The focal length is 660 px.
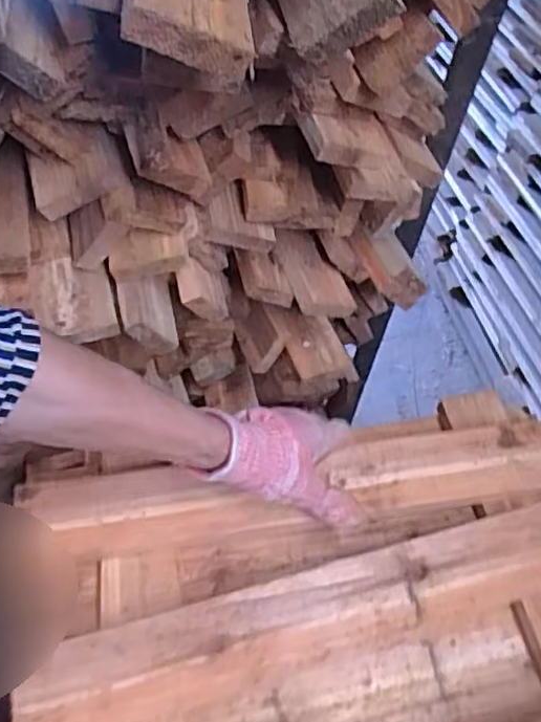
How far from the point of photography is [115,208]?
1.639 feet

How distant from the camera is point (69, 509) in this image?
578mm

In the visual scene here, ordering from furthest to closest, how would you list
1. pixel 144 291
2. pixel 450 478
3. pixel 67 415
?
pixel 450 478 → pixel 144 291 → pixel 67 415

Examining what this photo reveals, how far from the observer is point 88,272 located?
55.1cm

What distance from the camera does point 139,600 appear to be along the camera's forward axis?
583 millimetres

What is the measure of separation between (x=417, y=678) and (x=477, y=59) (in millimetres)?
530

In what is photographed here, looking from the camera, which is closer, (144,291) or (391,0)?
(391,0)

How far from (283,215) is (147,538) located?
289 millimetres

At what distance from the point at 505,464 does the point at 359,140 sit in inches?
13.12

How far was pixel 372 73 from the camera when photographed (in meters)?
0.464

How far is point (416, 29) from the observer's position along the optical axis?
43.2cm

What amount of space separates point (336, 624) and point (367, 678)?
0.058m

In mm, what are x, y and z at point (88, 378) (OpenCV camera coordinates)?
(-112, 6, 422)

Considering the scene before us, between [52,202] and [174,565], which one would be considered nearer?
[52,202]

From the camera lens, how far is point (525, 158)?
4.167 feet

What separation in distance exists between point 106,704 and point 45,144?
0.395 meters

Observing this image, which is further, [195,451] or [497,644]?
[497,644]

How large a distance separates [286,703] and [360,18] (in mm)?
497

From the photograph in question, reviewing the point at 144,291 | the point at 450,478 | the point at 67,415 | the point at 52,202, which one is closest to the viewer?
the point at 67,415

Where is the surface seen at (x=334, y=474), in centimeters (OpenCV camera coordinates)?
(5.9, 9.3, 61.7)

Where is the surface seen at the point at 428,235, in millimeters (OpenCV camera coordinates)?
(412, -337, 1666)

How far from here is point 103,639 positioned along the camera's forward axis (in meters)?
0.535

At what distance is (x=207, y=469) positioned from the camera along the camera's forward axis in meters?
0.509
